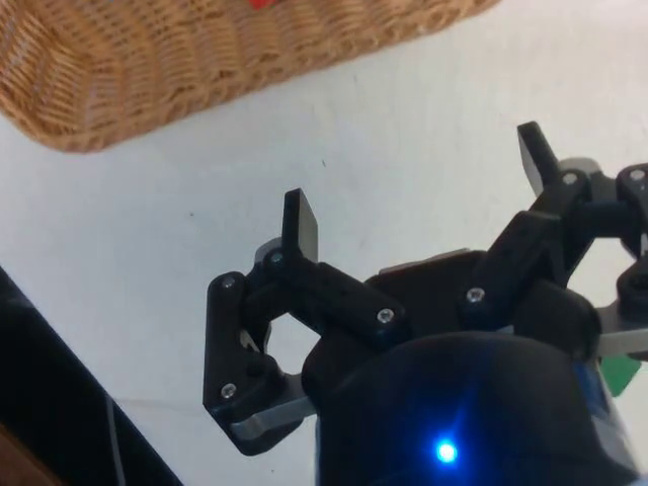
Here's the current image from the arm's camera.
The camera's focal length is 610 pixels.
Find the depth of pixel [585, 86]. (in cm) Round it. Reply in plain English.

Depth: 40 centimetres.

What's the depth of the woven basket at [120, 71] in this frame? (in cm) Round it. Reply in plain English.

37 centimetres.

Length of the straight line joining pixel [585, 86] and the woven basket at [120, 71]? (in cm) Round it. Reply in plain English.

roughly 29 centimetres

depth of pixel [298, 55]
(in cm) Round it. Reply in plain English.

Looks like 33 centimetres.

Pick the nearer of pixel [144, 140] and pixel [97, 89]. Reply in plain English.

pixel [97, 89]

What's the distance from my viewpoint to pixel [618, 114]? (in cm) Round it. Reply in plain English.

42 centimetres or so.

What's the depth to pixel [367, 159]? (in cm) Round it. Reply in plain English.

The depth is 44 centimetres.

